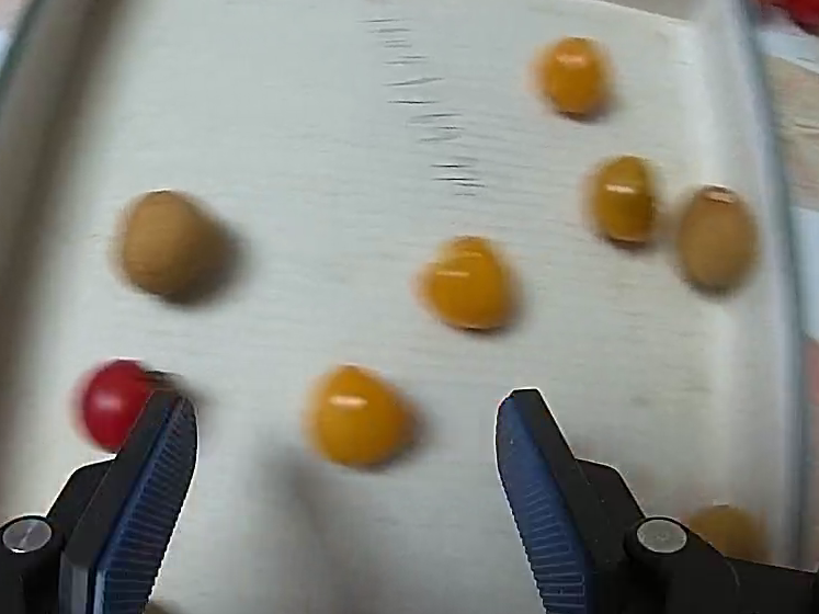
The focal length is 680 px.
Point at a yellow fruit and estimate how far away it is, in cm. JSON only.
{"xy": [356, 412], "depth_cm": 14.0}
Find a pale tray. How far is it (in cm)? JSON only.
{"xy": [766, 158], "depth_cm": 16.3}
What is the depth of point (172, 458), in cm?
10.3
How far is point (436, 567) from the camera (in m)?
0.15
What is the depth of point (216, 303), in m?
0.17
